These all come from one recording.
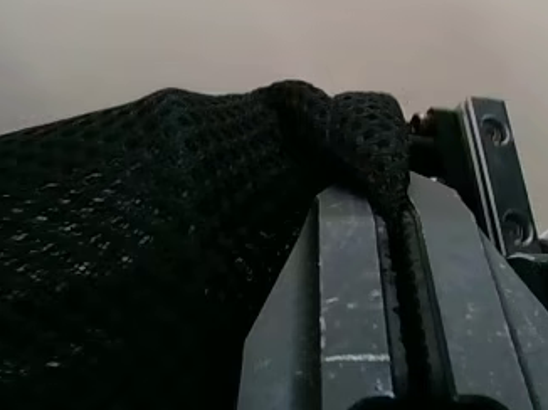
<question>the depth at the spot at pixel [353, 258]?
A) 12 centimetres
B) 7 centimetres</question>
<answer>B</answer>
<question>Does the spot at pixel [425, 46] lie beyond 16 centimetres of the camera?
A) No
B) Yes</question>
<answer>B</answer>
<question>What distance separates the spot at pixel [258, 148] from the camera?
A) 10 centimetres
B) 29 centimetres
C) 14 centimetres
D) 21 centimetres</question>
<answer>A</answer>
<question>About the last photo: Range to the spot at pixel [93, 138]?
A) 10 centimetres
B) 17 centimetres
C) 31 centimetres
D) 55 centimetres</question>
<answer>A</answer>
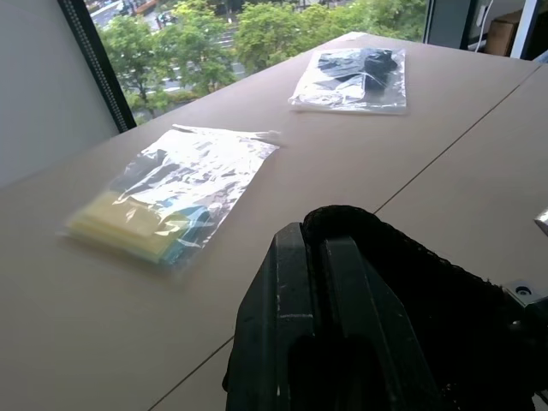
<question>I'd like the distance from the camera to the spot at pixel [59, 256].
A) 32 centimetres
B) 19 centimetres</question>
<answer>A</answer>
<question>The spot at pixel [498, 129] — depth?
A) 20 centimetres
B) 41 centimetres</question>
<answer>B</answer>
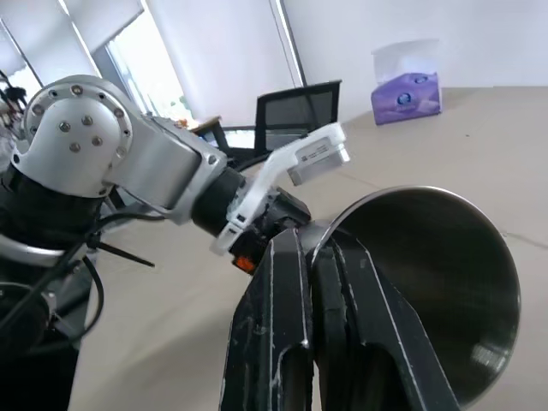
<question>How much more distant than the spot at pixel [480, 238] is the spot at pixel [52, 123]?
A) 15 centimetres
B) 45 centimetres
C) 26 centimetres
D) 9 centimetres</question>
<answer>D</answer>
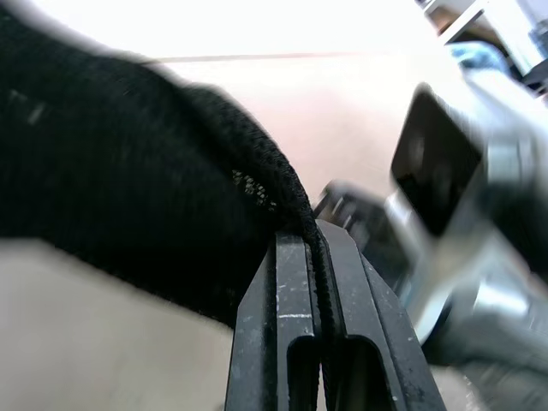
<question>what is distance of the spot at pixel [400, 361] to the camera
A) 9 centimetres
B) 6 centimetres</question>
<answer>B</answer>
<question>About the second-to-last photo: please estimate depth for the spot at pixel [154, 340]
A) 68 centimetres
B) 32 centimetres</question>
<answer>B</answer>
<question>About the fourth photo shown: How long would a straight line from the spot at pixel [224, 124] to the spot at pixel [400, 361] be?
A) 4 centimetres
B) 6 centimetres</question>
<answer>B</answer>
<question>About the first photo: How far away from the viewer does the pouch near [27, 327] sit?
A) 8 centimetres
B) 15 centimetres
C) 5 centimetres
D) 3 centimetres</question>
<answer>A</answer>
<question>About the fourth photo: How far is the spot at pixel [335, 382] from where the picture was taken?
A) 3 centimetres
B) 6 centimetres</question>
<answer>B</answer>
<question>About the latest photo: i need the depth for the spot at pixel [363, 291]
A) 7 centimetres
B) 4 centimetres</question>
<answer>A</answer>
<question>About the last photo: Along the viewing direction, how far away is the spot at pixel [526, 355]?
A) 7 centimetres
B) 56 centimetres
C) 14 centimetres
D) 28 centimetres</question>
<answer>C</answer>
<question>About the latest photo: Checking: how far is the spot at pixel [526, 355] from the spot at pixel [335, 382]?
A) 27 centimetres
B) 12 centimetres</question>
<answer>B</answer>
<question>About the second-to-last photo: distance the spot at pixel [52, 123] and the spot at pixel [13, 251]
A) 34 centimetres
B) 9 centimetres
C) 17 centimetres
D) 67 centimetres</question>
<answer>B</answer>
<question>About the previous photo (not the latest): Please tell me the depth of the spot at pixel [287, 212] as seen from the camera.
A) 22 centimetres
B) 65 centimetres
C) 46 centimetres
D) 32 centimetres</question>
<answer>A</answer>
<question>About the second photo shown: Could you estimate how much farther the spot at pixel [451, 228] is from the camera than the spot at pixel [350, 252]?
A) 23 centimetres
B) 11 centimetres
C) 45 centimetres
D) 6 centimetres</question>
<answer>A</answer>
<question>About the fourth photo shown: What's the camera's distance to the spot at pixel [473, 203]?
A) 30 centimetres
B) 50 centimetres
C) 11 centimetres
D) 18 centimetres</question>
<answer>C</answer>
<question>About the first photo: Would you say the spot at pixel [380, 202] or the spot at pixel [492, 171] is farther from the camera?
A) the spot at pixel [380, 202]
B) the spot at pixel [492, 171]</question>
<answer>B</answer>
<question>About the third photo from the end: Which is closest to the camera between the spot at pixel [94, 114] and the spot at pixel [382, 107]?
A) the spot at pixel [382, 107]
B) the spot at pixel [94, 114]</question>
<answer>A</answer>
